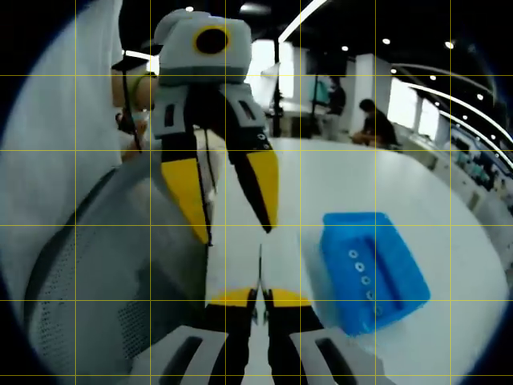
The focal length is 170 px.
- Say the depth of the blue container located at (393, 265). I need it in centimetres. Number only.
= 19
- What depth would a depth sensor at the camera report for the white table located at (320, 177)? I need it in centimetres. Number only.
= 43
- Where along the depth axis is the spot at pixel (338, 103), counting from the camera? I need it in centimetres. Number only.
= 188
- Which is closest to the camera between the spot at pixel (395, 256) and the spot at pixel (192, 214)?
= spot at pixel (192, 214)
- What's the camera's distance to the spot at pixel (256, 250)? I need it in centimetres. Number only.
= 24
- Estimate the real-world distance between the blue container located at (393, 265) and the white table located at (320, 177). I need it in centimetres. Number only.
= 30
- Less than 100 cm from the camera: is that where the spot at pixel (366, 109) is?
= No.
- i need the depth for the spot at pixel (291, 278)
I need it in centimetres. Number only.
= 21
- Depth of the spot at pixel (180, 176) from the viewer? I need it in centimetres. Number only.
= 8
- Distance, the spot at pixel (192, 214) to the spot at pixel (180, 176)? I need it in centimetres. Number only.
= 2
